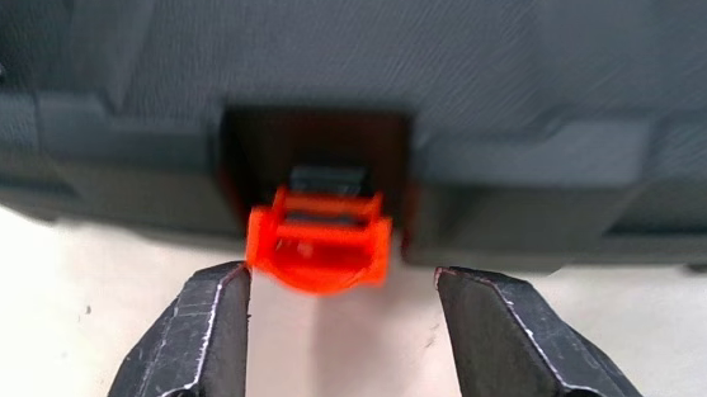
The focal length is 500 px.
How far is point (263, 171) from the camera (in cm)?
9.9
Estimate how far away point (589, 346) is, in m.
0.071
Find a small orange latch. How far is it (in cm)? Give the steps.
Pixel: (324, 245)
Edges: (248, 237), (389, 246)
Span in the image = √((389 − 248)² + (246 − 237)²) = 141 px
Physical span ≈ 2.7 cm
Distance = focal length × physical span / span in the image = 500 × 2.7 / 141 = 9.6 cm
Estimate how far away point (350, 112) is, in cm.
8.0
